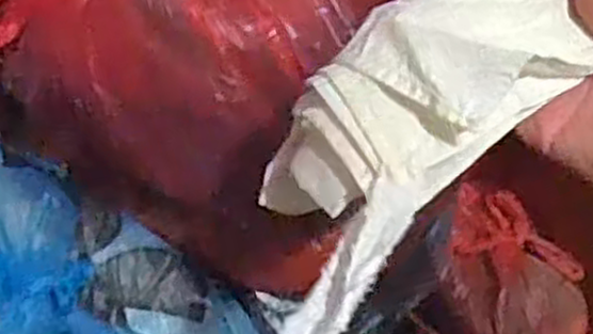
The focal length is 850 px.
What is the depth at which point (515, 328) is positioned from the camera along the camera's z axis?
28.78 inches

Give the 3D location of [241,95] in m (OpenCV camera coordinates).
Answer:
(-0.031, -0.042, 0.501)

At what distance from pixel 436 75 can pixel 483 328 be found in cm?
43.6

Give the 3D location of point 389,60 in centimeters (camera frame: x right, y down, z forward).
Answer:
(4.2, -4.7, 37.1)

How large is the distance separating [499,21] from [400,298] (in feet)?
1.204

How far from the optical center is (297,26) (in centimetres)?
50.3

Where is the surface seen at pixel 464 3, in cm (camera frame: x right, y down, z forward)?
(7.8, -7.6, 38.8)

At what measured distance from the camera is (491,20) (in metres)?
0.387

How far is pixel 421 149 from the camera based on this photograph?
36.4 cm

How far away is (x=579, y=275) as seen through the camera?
75.2cm

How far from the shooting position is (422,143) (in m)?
0.365

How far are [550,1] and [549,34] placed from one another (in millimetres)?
19

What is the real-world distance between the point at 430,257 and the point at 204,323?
0.222 m

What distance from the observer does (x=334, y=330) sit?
348mm

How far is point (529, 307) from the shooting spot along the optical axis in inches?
28.77

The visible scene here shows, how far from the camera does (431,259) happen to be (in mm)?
738
